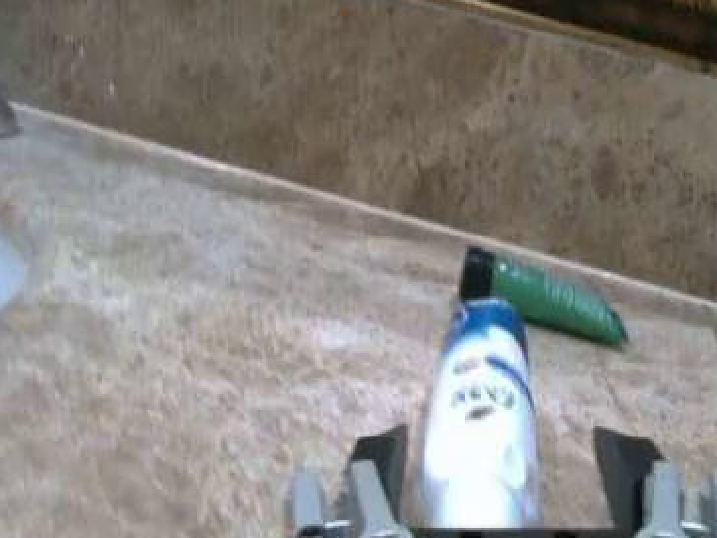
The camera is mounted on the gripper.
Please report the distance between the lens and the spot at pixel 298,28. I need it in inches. Around 19.2in.
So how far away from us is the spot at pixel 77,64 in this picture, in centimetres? Around 54.4cm.
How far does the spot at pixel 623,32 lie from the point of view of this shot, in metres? Around 0.423m.
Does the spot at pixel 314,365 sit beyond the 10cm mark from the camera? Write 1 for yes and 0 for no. 1
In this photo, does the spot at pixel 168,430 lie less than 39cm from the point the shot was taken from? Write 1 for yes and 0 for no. 1
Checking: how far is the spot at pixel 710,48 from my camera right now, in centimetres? Around 40.7cm.
